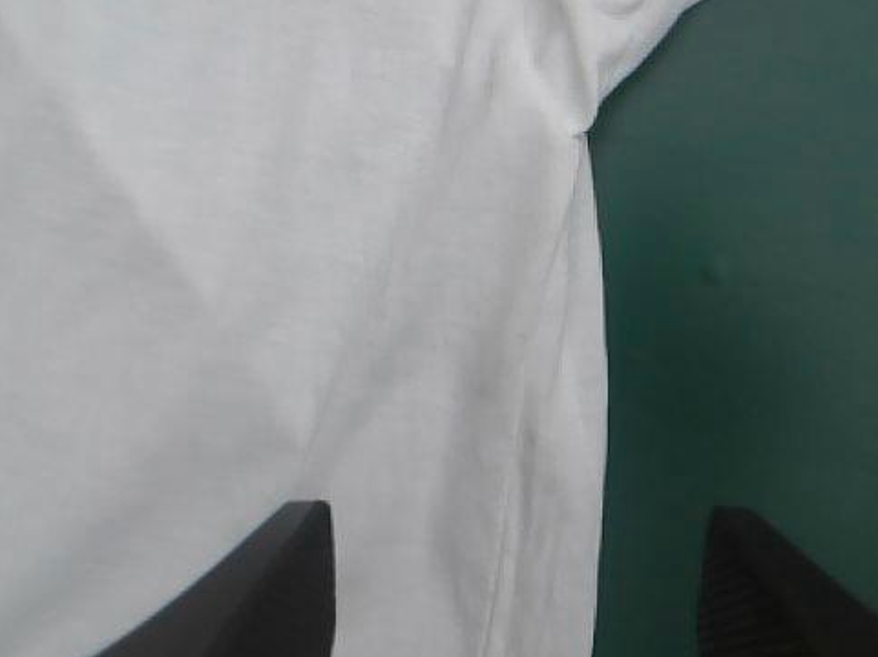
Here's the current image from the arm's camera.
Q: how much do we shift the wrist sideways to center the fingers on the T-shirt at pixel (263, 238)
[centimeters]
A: 6 cm to the left.
